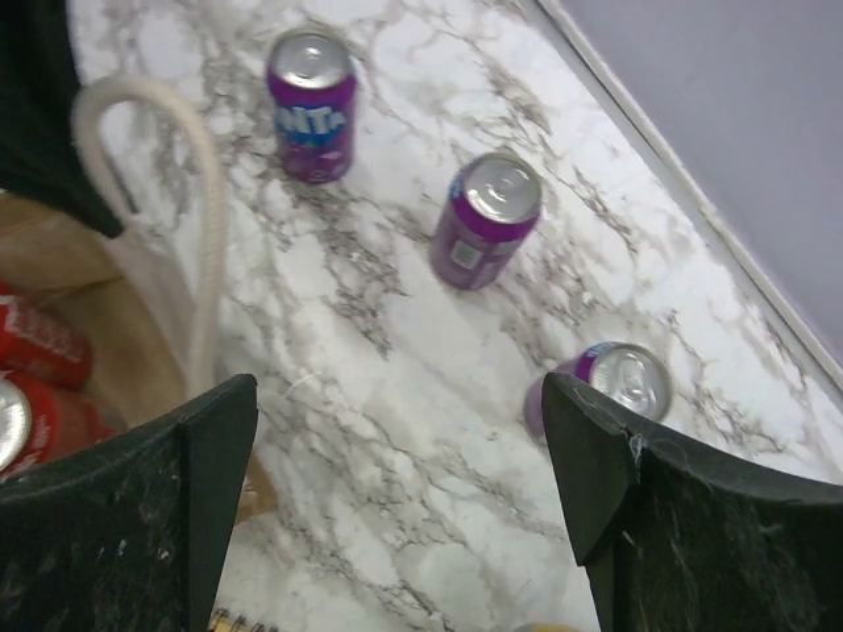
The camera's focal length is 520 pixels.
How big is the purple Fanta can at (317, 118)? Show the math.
Real size: about 11.6 cm
Edge pixels: (302, 27), (328, 181)
Size in pixels = sqrt((328 - 302)^2 + (181 - 27)^2) = 156 px
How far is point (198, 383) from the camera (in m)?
0.220
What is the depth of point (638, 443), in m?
0.092
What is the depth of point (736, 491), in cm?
6.4
